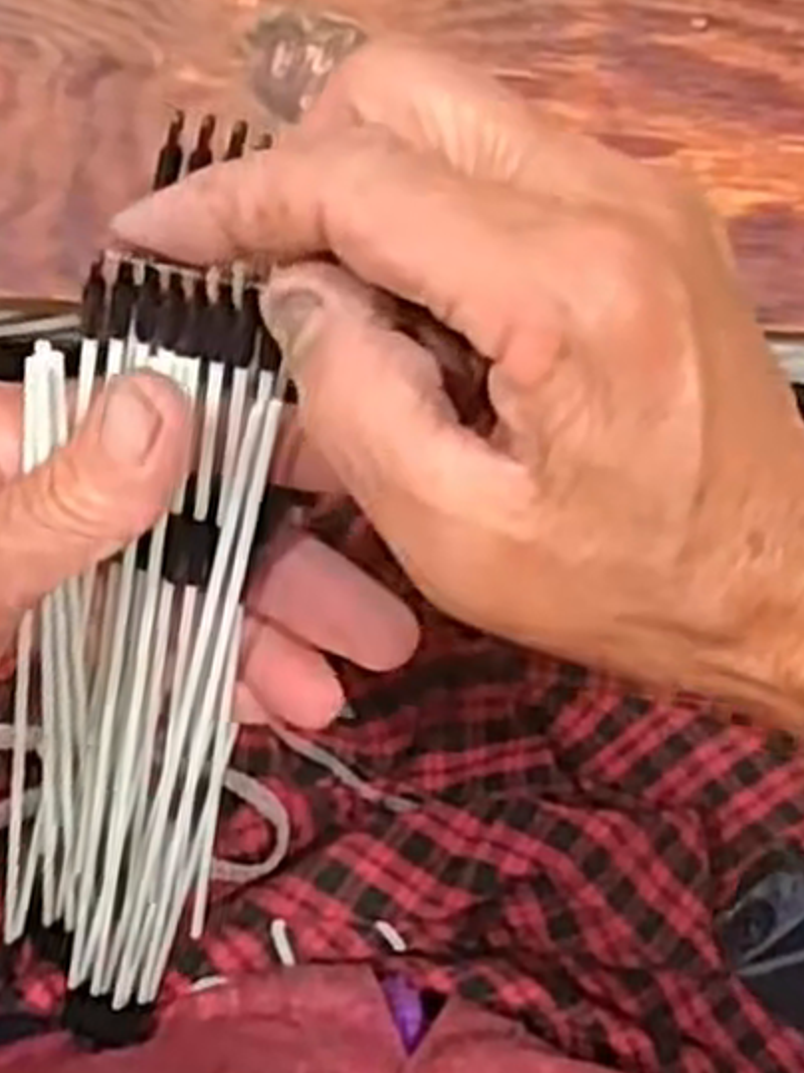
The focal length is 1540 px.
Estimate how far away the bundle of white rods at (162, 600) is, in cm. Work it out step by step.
Opposite edges: (156, 258), (121, 1041)
True size ≈ 18.4 cm
Apparent size = √((156 - 121)² + (1041 - 258)²) = 784 px
Depth = focal length × true size / apparent size = 1540 × 18.4 / 784 = 36.1 cm
